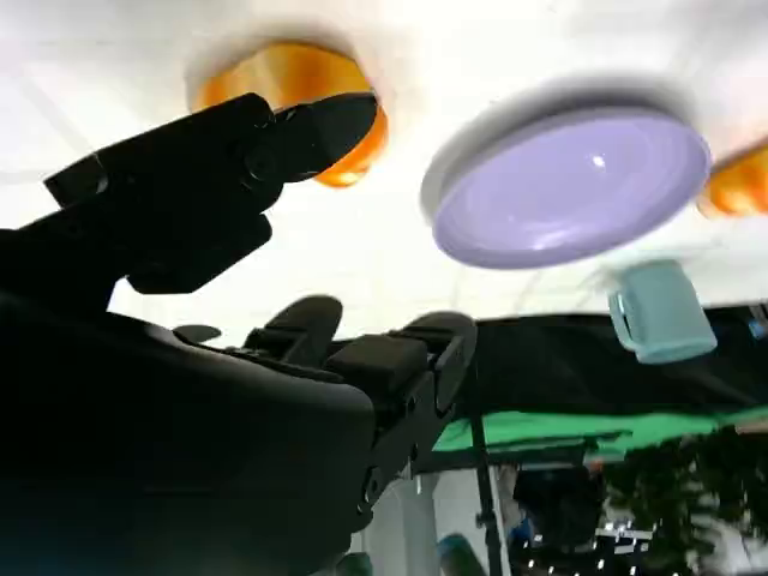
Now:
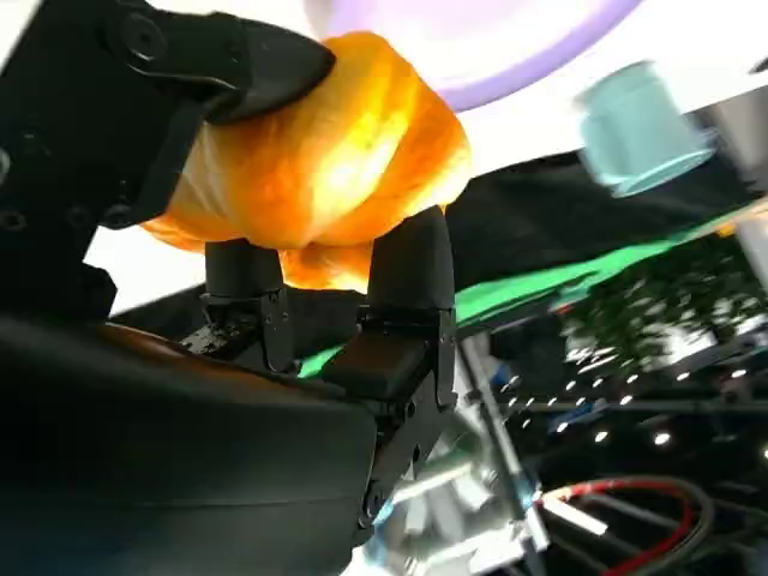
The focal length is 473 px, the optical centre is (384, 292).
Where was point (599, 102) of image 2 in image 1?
[631, 282]
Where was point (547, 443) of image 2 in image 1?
out of view
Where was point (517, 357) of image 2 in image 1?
[543, 511]
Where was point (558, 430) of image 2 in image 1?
out of view
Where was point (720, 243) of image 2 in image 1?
out of view
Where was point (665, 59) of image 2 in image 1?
[691, 261]
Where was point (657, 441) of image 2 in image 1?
out of view
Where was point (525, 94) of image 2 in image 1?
[570, 263]
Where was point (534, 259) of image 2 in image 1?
[570, 403]
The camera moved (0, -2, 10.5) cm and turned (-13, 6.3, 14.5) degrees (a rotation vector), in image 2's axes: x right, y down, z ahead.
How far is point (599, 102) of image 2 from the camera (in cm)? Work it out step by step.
Same point in image 1: (631, 282)
Lens distortion: small
With the camera's turn undone = (631, 282) rotated by (13, -6.3, -14.5) degrees = (554, 121)
Parallax in x = 554 - 599 = -45 px
Pixels from centre = 554 - 384 = 170 px
Depth = (focal length * move right - pixels from centre * move ahead) / parallax = (473 * 0 - 170 * 10.5) / (-45) = (0 - 1785) / (-45) = -1785 / (-45) = 39.7 cm
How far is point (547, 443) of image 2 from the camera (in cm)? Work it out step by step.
Same point in image 1: out of view, so can't triangulate
Depth by eye ≈ 422.2 cm
